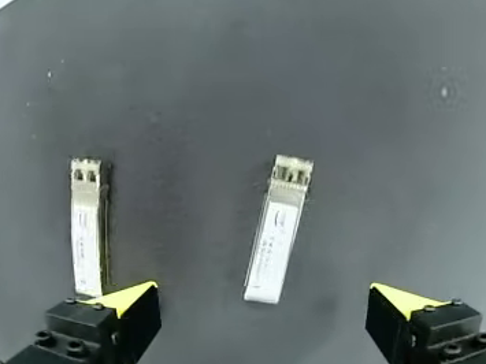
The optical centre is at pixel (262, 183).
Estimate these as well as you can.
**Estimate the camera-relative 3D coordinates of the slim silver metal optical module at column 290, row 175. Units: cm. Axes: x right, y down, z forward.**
1.0, -0.3, 10.6

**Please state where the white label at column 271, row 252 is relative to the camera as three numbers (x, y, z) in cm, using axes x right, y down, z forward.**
0.3, 2.6, 10.7

